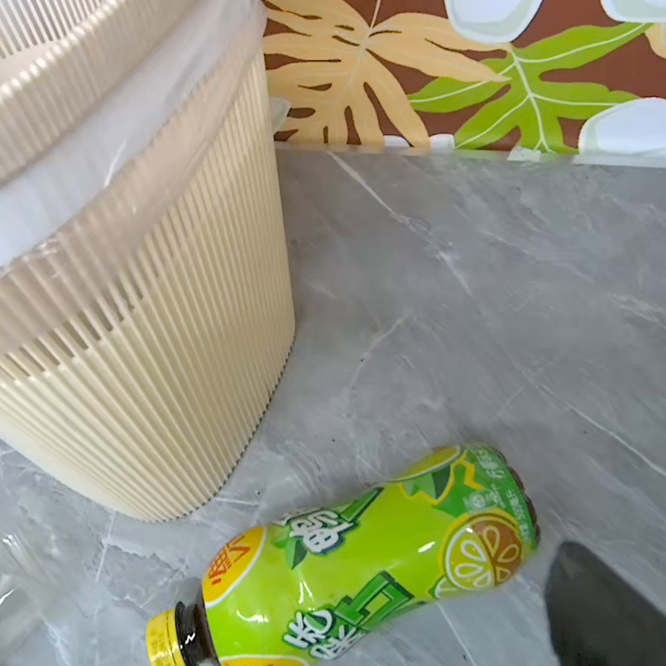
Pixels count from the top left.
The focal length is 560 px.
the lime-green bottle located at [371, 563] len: 20.5 centimetres
